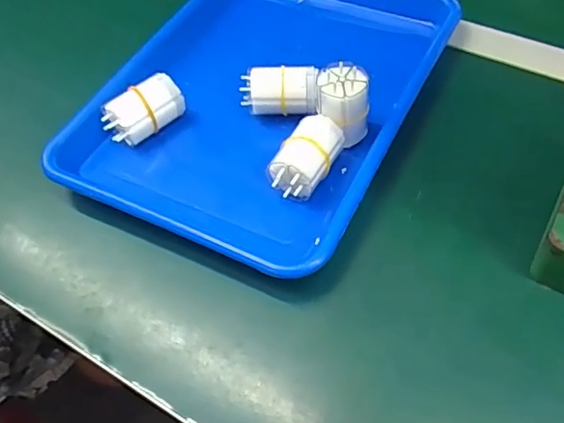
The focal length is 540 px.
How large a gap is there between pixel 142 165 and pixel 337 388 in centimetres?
24.2

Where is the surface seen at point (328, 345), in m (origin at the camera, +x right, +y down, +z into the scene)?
(0.031, 0.089, 0.357)

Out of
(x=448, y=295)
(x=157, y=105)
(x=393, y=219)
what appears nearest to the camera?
(x=448, y=295)

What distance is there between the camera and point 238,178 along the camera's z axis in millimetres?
433

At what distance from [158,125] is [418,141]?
21.6 centimetres

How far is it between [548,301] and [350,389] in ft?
0.453

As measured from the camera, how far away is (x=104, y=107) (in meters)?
0.448

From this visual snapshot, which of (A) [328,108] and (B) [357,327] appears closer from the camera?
(B) [357,327]

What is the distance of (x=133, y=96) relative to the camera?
1.470 ft

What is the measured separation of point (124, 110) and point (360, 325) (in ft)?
0.844

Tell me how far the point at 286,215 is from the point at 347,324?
95 millimetres

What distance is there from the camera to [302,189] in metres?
0.394

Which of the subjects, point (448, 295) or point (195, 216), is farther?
point (195, 216)

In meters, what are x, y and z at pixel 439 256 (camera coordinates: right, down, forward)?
(0.111, 0.032, 0.374)

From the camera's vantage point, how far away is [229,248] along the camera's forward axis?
376 mm

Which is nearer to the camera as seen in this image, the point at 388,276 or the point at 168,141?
the point at 388,276

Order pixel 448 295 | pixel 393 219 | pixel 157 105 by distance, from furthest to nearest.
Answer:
pixel 157 105, pixel 393 219, pixel 448 295

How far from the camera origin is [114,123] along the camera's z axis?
451 mm

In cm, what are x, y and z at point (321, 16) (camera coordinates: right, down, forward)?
(4.1, -20.0, 55.1)

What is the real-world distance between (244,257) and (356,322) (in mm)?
87

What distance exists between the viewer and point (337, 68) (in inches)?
15.97

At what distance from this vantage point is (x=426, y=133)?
443 millimetres

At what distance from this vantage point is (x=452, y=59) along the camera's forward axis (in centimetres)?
49.6
